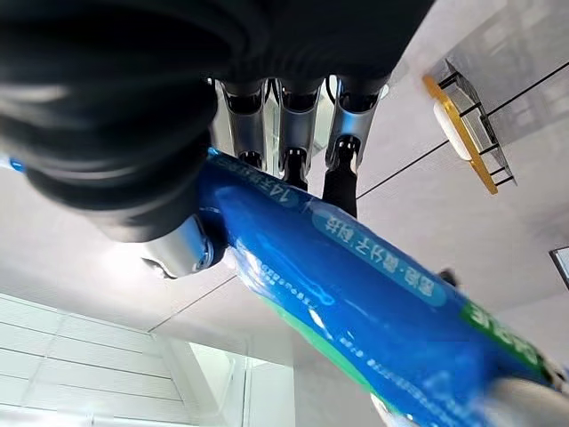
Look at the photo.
Point 452,171 sits 29.0 inches from the camera.
Measured from the camera, point 392,20 is 2.9 inches away.
A straight line from point 452,171 to point 209,232 would be 31.9 inches long.
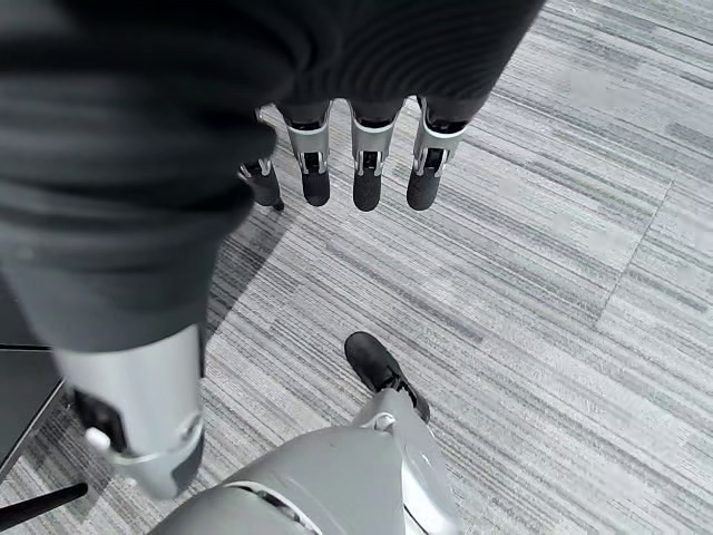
Point 477,97 sits 3.5 inches from the camera.
Measured from the camera, point 227,283 is 27.2 inches away.
A straight line from point 227,283 to point 351,417 would be 13.6 inches long.
